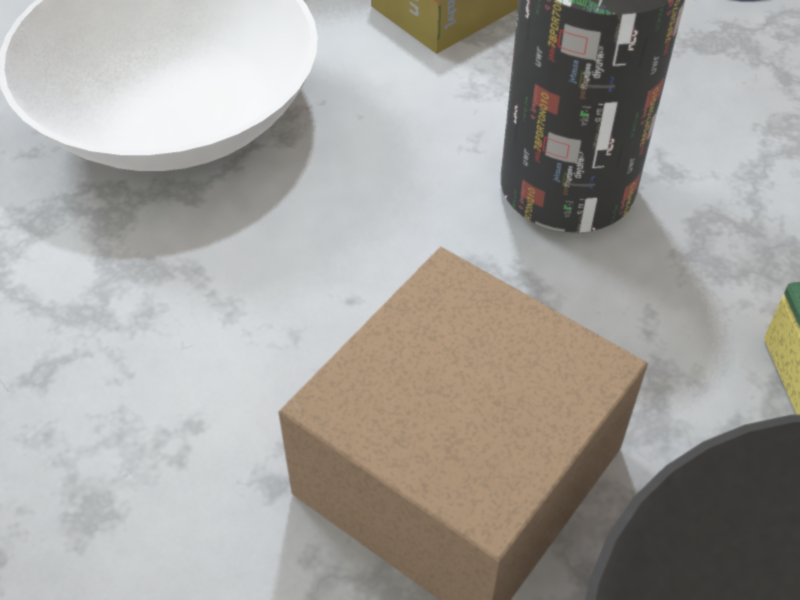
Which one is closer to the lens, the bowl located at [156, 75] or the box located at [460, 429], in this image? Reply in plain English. The box is closer.
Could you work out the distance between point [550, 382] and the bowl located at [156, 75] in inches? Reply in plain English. Roughly 11.7 in in a straight line.
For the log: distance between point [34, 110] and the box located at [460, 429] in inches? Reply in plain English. About 10.8 in apart.
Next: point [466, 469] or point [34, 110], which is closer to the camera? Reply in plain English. Pretty sure it's point [466, 469].
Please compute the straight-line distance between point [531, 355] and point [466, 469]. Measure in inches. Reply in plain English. Looks like 2.0 in.
